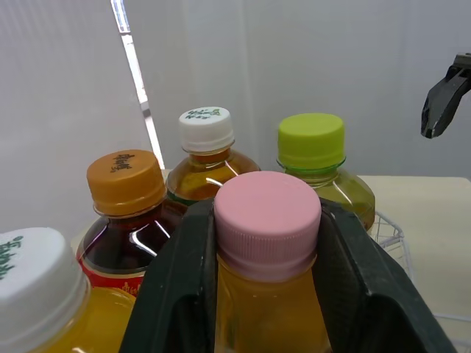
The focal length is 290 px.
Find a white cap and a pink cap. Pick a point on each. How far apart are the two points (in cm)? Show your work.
White cap: at (207, 132), depth ~ 14.5 cm
Pink cap: at (267, 211), depth ~ 7.9 cm
Gap across the image ~ 3.9 cm
Depth gap = 14.5 - 7.9 = 6.6 cm
Total distance = sqrt(gap across the image**2 + depth gap**2) = sqrt(3.9**2 + 6.6**2) = 7.7 cm
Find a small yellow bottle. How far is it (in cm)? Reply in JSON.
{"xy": [53, 312], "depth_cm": 7.3}
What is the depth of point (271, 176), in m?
0.096
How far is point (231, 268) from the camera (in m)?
0.085
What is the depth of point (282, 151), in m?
0.136
